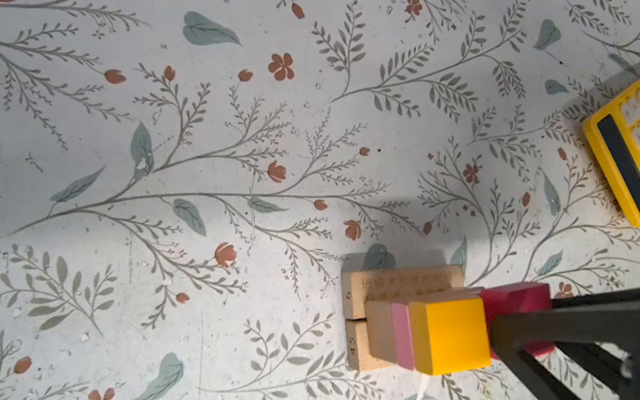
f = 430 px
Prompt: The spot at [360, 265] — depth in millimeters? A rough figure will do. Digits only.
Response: 258

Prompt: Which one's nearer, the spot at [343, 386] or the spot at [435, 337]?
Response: spot at [435, 337]

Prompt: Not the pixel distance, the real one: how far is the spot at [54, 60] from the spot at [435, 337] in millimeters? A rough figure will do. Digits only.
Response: 224

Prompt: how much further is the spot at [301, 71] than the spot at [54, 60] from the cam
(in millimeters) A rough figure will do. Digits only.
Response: 47

